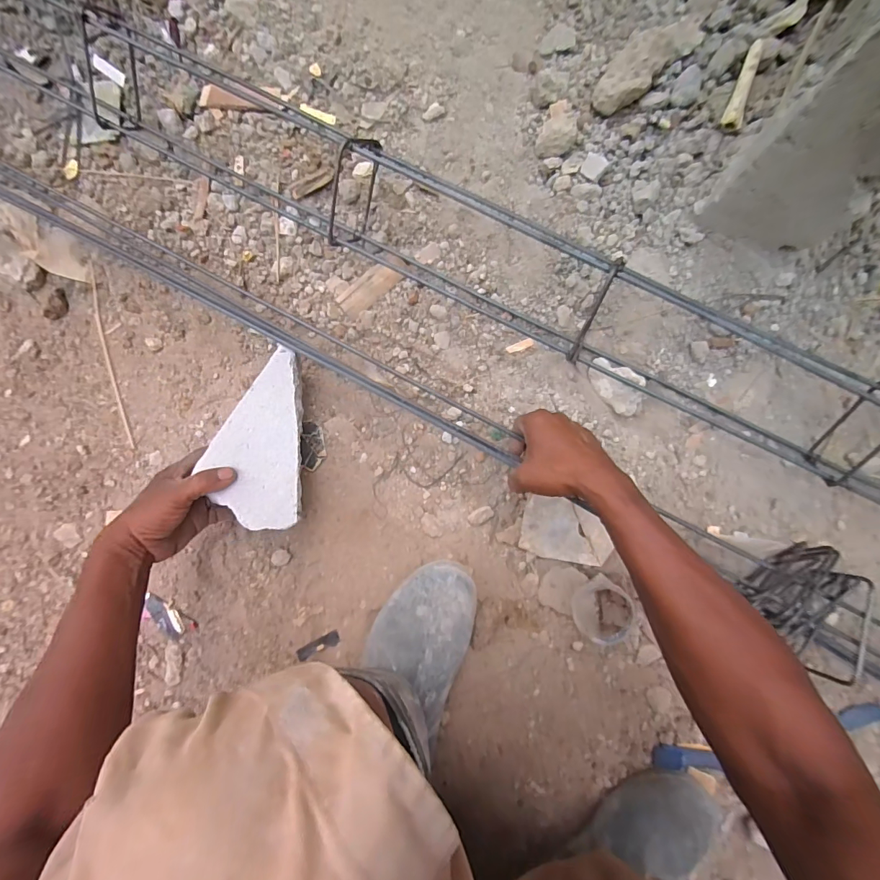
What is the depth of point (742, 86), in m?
0.51
